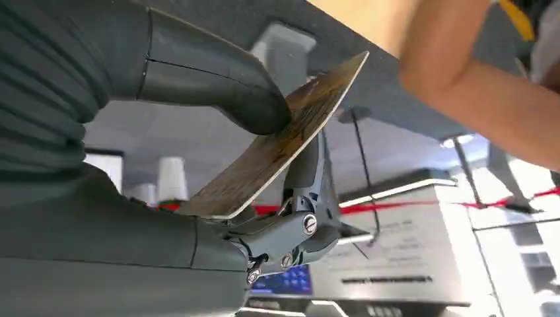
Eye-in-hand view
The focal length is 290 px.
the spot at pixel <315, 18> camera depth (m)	1.392
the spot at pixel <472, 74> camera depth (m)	0.440
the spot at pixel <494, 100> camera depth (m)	0.439
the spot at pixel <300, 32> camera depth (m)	1.426
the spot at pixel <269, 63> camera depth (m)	1.416
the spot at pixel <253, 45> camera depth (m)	1.490
